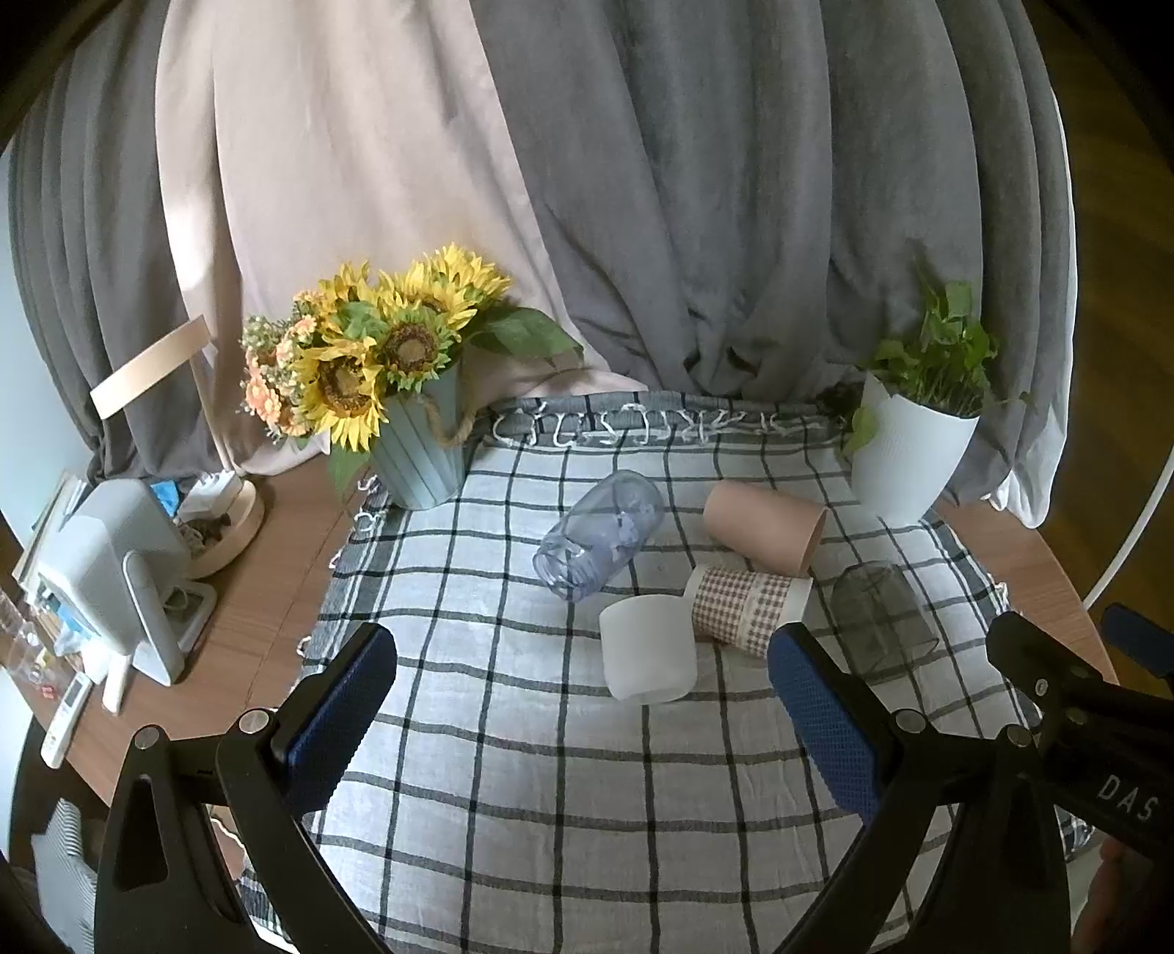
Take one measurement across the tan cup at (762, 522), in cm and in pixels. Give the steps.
Actual span ≈ 6.4 cm
Endpoints: (751, 560), (772, 490)
Apparent span = √((772 − 751)² + (560 − 490)²) = 73 px
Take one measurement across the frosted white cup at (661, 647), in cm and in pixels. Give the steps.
Actual span ≈ 6.2 cm
Endpoints: (602, 654), (694, 644)
Apparent span = √((694 − 602)² + (654 − 644)²) = 93 px
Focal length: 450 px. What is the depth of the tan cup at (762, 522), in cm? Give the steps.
Distance from the camera = focal length × actual span / apparent span = 450 × 6.4 / 73 = 39.5 cm
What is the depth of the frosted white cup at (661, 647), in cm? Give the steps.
Distance from the camera = focal length × actual span / apparent span = 450 × 6.2 / 93 = 30.0 cm
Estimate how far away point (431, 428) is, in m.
0.424
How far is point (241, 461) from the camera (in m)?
0.571
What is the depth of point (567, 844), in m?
0.228
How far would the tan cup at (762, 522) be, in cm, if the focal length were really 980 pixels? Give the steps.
Distance from the camera = focal length × actual span / apparent span = 980 × 6.4 / 73 = 85.9 cm
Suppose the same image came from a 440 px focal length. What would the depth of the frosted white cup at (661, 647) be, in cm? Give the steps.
Distance from the camera = focal length × actual span / apparent span = 440 × 6.2 / 93 = 29.3 cm
